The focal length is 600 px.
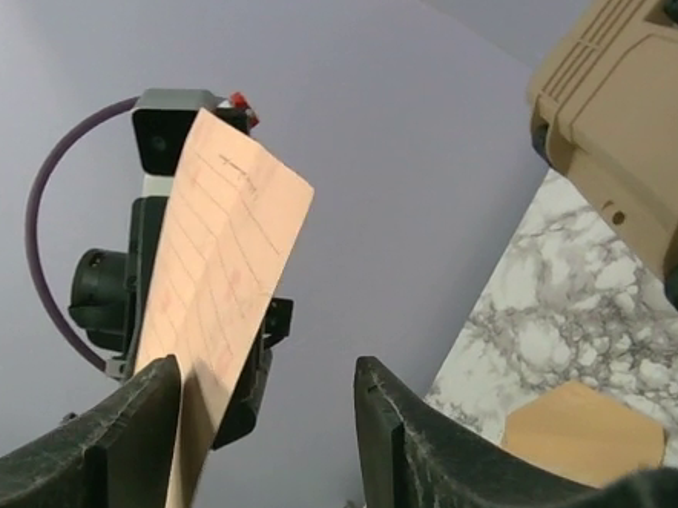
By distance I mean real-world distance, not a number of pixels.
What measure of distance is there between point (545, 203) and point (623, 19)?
1.540ft

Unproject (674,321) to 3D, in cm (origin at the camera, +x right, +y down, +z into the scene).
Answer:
(30.6, 6.3, 57.1)

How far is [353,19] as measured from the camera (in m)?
0.924

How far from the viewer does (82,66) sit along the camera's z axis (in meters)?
0.848

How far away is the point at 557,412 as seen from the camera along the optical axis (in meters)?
0.624

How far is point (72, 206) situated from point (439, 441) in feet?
2.849

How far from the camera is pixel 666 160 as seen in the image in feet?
1.094

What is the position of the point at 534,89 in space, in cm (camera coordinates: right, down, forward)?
(16.9, -14.2, 54.5)

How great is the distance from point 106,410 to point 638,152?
346 mm

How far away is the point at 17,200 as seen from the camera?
841 millimetres

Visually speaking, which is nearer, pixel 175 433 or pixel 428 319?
pixel 175 433

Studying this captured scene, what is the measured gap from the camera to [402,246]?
96.2 cm

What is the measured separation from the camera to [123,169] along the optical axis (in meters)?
0.862

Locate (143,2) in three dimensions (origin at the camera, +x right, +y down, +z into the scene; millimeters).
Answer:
(-281, -361, 860)

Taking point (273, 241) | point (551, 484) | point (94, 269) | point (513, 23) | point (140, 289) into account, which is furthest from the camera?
point (513, 23)

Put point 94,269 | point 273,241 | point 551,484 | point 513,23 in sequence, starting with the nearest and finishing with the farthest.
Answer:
point 551,484
point 273,241
point 94,269
point 513,23

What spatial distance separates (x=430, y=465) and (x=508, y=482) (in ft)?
0.037

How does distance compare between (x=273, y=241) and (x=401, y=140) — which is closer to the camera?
(x=273, y=241)

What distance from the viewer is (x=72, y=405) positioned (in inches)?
34.39

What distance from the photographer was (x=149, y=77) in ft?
2.849

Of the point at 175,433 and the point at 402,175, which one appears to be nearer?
the point at 175,433

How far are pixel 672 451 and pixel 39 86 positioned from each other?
87.5 cm

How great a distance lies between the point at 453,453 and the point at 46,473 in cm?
5.5
